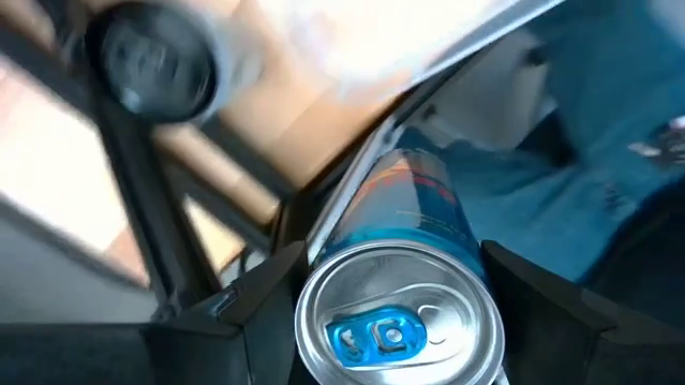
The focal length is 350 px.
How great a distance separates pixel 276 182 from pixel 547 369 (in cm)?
30.4

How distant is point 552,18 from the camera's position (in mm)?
316

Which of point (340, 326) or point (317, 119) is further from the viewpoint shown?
point (317, 119)

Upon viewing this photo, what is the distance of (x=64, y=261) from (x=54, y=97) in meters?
0.171

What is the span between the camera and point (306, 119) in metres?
0.327

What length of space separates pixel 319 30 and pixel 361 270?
0.270 metres

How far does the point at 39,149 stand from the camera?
31.2 centimetres

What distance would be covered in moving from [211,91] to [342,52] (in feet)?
0.402

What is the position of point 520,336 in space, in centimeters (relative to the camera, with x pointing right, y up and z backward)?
(3.8, -3.1, -7.3)

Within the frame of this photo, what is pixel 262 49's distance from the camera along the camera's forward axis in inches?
11.75

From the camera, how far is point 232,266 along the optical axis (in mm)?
380

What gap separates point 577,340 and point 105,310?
462 mm

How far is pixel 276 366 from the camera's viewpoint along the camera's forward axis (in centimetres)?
7.4

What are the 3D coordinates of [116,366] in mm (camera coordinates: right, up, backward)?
(-24, -18, -36)

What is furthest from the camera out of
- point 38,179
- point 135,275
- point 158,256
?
point 135,275

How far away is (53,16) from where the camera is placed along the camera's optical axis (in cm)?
24.8

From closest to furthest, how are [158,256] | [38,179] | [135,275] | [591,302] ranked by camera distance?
[591,302]
[158,256]
[38,179]
[135,275]

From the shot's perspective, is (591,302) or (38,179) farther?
(38,179)

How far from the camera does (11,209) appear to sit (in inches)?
13.00

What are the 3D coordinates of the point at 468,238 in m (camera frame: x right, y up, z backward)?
(0.034, -0.012, -0.093)

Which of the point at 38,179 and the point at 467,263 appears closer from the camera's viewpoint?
the point at 467,263

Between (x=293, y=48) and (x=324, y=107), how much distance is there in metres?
0.057

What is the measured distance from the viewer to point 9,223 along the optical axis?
33.5 centimetres
